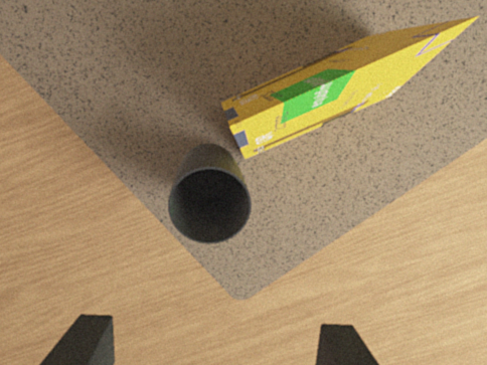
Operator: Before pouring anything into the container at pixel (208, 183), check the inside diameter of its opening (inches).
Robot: 1.8 inches
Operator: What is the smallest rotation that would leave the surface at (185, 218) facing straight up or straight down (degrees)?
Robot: 89 deg
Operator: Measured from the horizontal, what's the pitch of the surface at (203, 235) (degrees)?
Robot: 90 deg
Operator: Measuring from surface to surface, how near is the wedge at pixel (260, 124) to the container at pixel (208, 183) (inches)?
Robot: 0.3 inches
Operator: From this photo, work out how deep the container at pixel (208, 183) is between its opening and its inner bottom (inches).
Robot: 2.6 inches
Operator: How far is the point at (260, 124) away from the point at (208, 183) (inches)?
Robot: 3.9 inches
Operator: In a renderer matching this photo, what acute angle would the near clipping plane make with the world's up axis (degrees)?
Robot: 71 deg
